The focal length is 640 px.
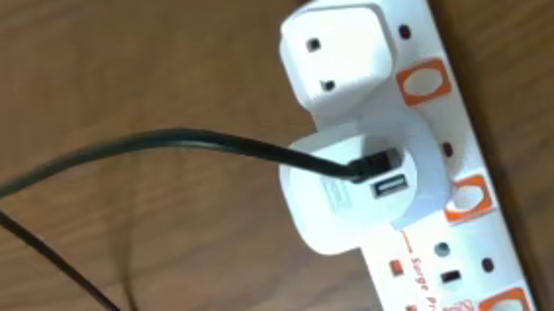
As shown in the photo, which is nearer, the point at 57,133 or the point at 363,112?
the point at 363,112

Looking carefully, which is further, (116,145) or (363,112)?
(116,145)

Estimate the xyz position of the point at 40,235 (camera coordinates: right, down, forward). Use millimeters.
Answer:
(-131, 46, 377)

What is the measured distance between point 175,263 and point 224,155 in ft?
0.22

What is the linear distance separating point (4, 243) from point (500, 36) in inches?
11.64

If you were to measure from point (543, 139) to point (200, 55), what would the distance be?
0.17 metres

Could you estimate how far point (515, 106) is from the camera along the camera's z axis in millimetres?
281

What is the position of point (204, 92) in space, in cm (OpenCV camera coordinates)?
(-3.5, -3.1, 33.3)

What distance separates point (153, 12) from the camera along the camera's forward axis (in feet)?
1.11

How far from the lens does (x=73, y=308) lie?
0.38m

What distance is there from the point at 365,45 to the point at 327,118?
0.04 metres

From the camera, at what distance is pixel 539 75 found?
277 millimetres

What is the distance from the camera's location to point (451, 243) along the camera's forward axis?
27.2 cm

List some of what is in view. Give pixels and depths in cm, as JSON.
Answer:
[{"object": "socket", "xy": [459, 263], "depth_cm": 27.1}]

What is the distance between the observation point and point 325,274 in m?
0.32

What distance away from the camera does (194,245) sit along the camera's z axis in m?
0.34

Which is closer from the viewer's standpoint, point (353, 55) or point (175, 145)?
point (353, 55)

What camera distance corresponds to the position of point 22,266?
0.38m
